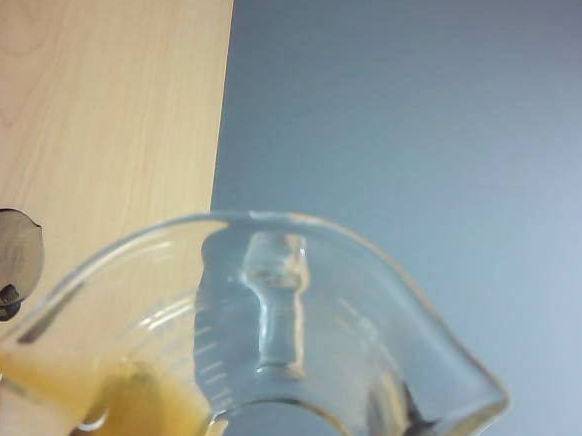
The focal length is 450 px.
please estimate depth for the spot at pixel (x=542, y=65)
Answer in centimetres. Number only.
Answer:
69
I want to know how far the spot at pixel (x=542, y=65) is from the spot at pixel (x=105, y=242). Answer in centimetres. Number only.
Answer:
67
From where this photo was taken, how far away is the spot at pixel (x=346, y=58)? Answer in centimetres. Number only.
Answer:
75
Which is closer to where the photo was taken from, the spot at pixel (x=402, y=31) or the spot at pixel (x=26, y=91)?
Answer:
spot at pixel (x=26, y=91)
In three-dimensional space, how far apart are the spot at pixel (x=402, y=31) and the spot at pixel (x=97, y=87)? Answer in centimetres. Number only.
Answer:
51
